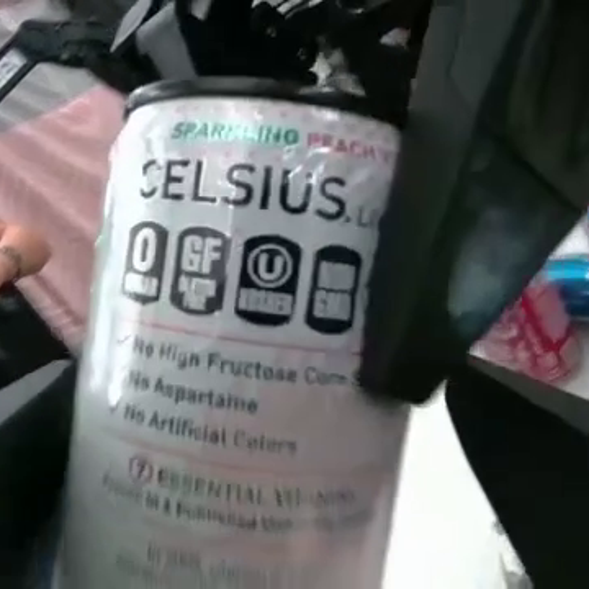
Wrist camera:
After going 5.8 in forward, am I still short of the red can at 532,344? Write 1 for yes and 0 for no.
1
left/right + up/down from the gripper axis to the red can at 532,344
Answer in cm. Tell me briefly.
Move 20.9 cm right and 10.6 cm down.
